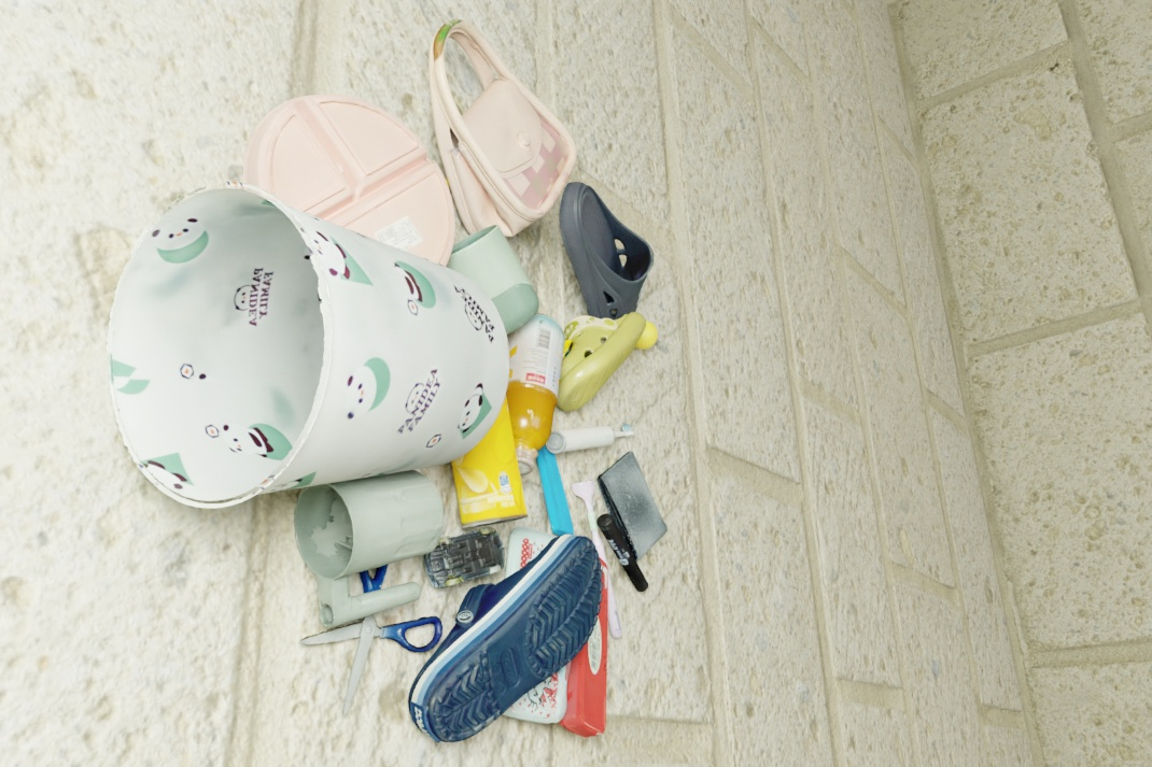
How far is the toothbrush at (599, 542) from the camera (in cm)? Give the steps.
Edges: (582, 481), (621, 636)
Actual size across the line of sight ≈ 19.0 cm
Size in the image = √((621 - 582)² + (636 - 481)²) = 160 px
Focal length ≈ 990 px
Depth = focal length · actual size / size in the image = 990 · 19.0 / 160 = 117.6 cm
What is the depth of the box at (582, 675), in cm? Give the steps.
Edges: (545, 533), (544, 724)
Actual size across the line of sight ≈ 20.5 cm
Size in the image = √((545 - 544)² + (724 - 533)²) = 191 px
Depth = focal length · actual size / size in the image = 990 · 20.5 / 191 = 106.3 cm
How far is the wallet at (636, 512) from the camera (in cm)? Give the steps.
Edges: (613, 463), (650, 548)
Actual size across the line of sight ≈ 11.9 cm
Size in the image = √((650 - 613)² + (548 - 463)²) = 93 px
Depth = focal length · actual size / size in the image = 990 · 11.9 / 93 = 126.7 cm
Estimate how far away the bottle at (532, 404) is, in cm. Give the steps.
Edges: (539, 313), (529, 473)
Actual size across the line of sight ≈ 17.8 cm
Size in the image = √((539 - 529)² + (473 - 313)²) = 160 px
Depth = focal length · actual size / size in the image = 990 · 17.8 / 160 = 110.1 cm
